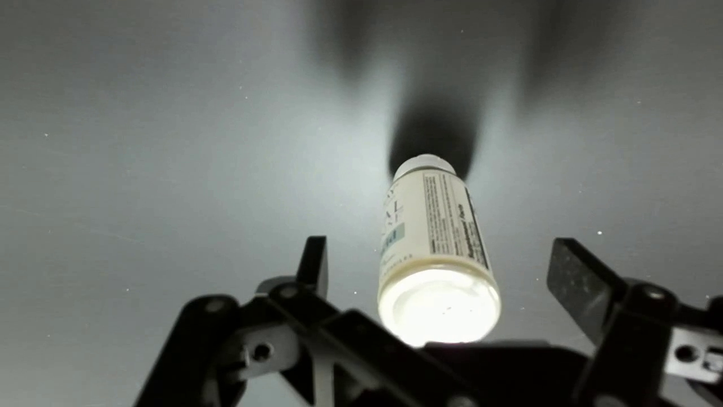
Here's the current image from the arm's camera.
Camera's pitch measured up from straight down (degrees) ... 32
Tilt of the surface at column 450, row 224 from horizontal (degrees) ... 89
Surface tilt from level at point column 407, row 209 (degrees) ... 89
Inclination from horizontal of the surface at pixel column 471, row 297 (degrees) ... 1
